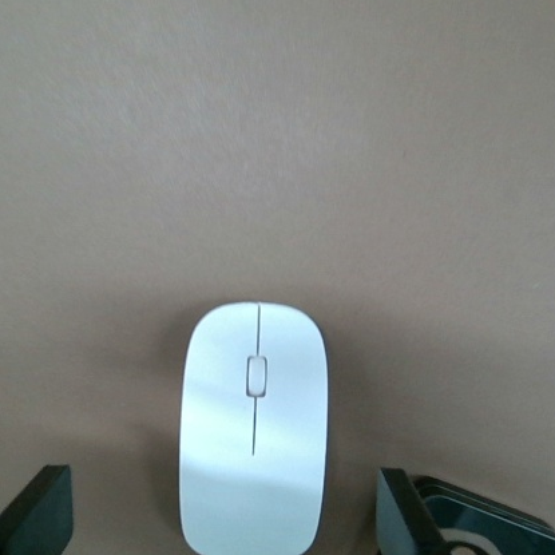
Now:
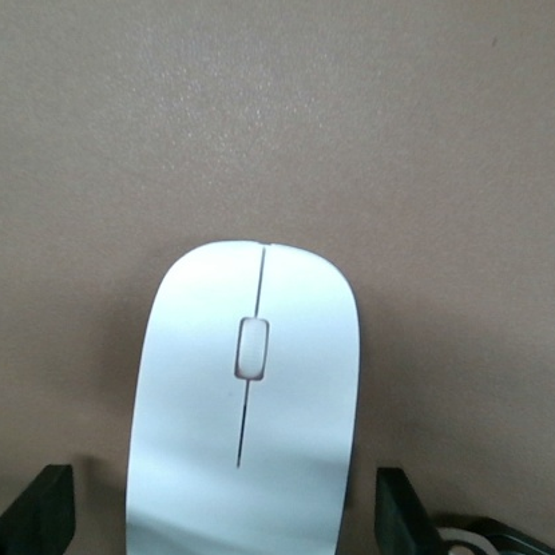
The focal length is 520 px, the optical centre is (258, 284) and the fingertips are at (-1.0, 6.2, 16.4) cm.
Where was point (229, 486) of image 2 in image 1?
[247, 468]
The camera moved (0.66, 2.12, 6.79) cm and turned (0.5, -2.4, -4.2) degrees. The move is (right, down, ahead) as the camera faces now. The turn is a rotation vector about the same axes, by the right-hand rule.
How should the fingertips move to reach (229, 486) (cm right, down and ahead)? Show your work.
Same point in image 1: (247, 468)
Lens distortion: small
With the camera's turn undone = (247, 468) rotated by (-0.5, 2.4, 4.2) degrees = (255, 473)
Shift in x = 255 - 229 = 26 px
Pixels from centre = 255 - 258 = -3 px
Depth = (focal length * move right - pixels from centre * move ahead) / shift = (520 * 0.66 - (-3) * 6.79) / 26 = (343.2 - (-20.37)) / 26 = 363.57 / 26 = 14.0 cm
Right of the camera = (x - centre x) * depth / focal length = (229 - 258) * 14.0 / 520 = -0.8 cm
Down from the camera = (y - centre y) * depth / focal length = (486 - 284) * 14.0 / 520 = 5.4 cm
Offset = (right, down, depth) - fingertips = (-0.8, 5.4, 14.0) - (-1.0, 6.2, 16.4) = (0.2, -0.8, -2.4) cm
Would closing now pinch that exact spot? yes
